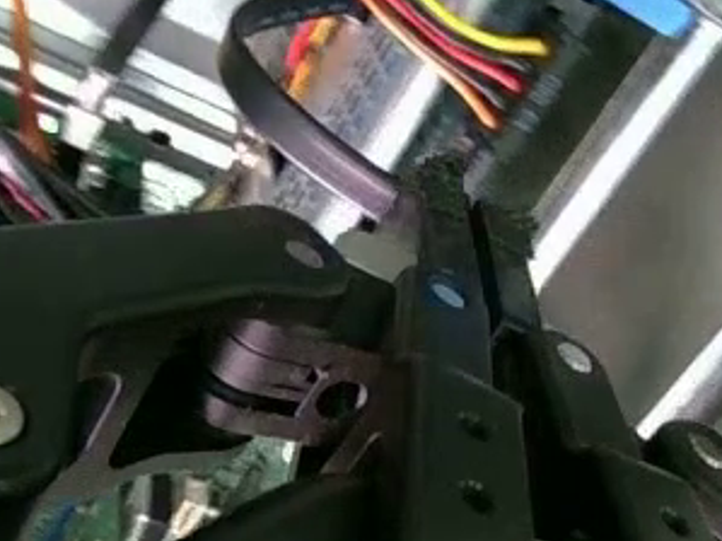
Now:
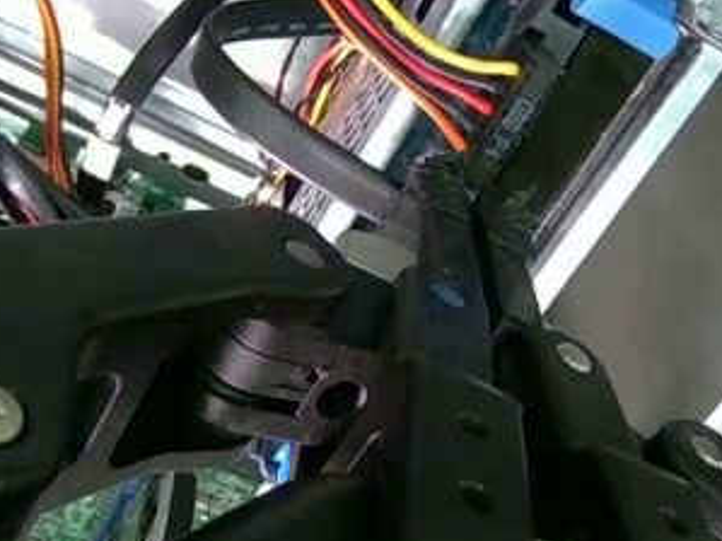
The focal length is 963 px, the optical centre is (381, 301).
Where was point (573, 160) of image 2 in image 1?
[582, 128]
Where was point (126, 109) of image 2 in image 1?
[106, 81]
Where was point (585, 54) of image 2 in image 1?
[597, 29]
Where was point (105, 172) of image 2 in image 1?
[84, 143]
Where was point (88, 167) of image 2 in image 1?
[66, 139]
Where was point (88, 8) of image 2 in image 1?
out of view
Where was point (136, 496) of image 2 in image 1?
hidden
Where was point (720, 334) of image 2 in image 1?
[691, 280]
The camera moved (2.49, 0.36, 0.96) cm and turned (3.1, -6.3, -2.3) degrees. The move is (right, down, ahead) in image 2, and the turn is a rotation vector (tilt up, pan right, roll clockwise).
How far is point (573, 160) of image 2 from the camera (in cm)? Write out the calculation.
Match in image 1: (582, 128)
Lens distortion: small
Corrected for the turn = (582, 128) rotated by (-3.1, 6.3, 2.3) degrees = (699, 188)
Disparity in x = 699 − 573 = 126 px
Pixels from centre = 699 − 381 = 318 px
Depth = (focal length × move right − pixels from centre × move ahead) ÷ disparity = (963 × 2.49 − 318 × 0.96) ÷ 126 = (2397.87 − 305.28) ÷ 126 = 2092.59 ÷ 126 = 16.6 cm
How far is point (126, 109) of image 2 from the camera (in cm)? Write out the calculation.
Match in image 1: (106, 81)
Lens distortion: small
Corrected for the turn = (106, 81) rotated by (-3.1, 6.3, 2.3) degrees = (227, 131)
Disparity in x = 227 − 126 = 101 px
Pixels from centre = 227 − 381 = -154 px
Depth = (focal length × move right − pixels from centre × move ahead) ÷ disparity = (963 × 2.49 − (-154) × 0.96) ÷ 101 = (2397.87 − (-147.84)) ÷ 101 = 2545.71 ÷ 101 = 25.2 cm
